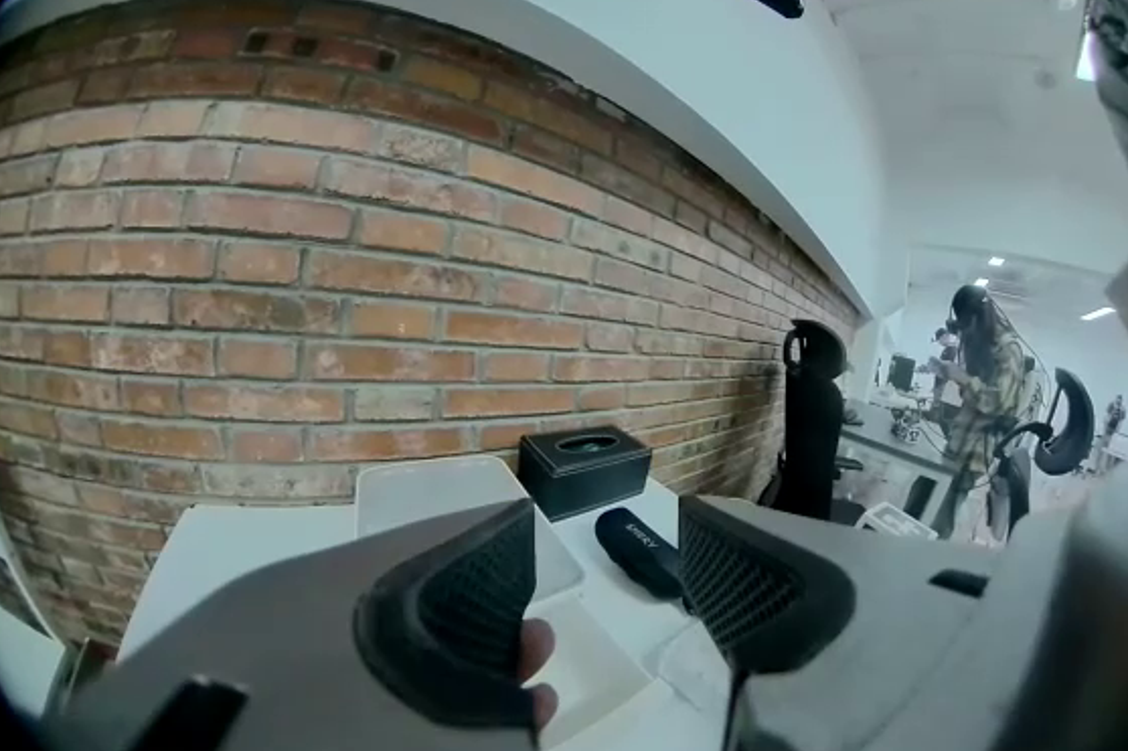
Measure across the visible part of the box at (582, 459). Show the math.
True span ≈ 13.8 cm
Endpoints: (579, 429), (589, 509)
Apparent span = √((589 - 579)² + (509 - 429)²) = 81 px
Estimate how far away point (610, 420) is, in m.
0.613
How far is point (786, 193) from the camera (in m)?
0.623
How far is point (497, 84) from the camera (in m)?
0.346
